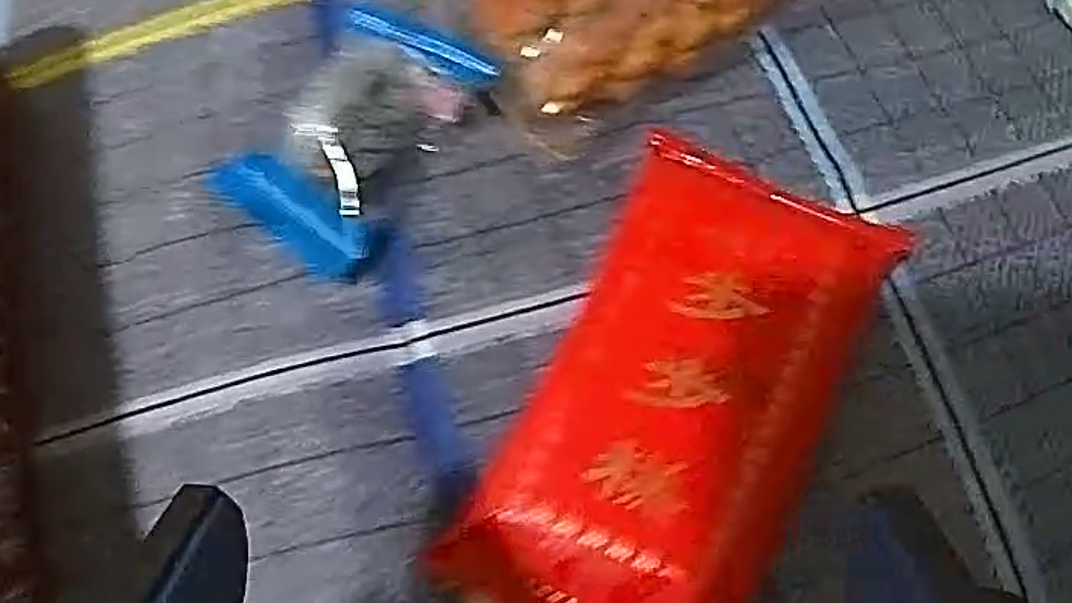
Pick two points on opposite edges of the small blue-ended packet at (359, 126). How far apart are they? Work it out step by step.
Actual size ≈ 6.0 cm
Edge pixels: (274, 236), (437, 29)
Apparent size = √((437 - 274)² + (236 - 29)²) = 263 px
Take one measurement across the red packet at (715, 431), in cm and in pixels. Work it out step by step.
Actual size ≈ 5.3 cm
Edge pixels: (552, 362), (808, 471)
Apparent size = √((808 - 552)² + (471 - 362)²) = 278 px
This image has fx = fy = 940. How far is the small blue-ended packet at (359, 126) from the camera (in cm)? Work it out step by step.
Distance from the camera = focal length · actual size / apparent size = 940 · 6.0 / 263 = 21.4 cm
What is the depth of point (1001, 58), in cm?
22.6
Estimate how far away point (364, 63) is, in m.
0.202
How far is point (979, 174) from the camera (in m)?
0.209
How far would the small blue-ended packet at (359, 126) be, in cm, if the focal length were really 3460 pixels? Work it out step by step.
Distance from the camera = focal length · actual size / apparent size = 3460 · 6.0 / 263 = 78.9 cm
